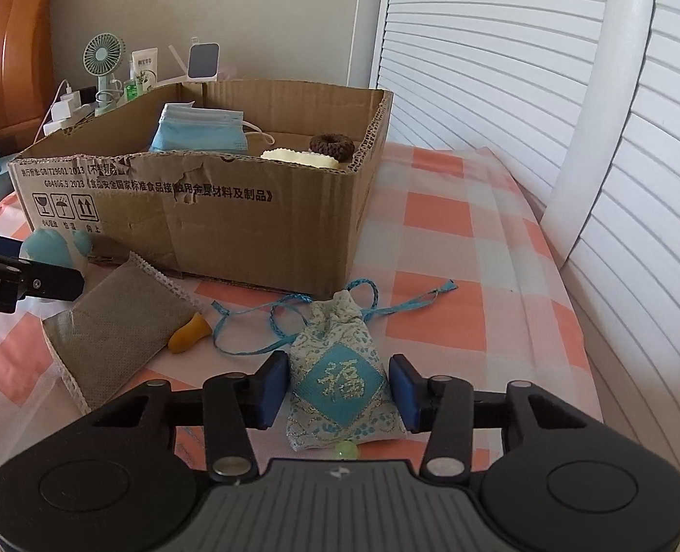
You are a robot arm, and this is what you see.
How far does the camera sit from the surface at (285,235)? 16.7 centimeters or so.
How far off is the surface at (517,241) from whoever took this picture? 26.0 centimeters from the camera.
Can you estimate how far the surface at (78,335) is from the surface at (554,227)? They're about 36.9 centimeters apart.
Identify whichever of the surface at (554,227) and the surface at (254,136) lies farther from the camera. The surface at (254,136), it's more distant.
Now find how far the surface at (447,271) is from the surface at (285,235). I get 11.1 centimeters.
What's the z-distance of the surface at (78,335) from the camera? 14.2 centimeters.
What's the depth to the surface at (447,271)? Depth: 22.5 centimeters.
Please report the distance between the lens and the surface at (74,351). Roughly 13.6 centimeters.
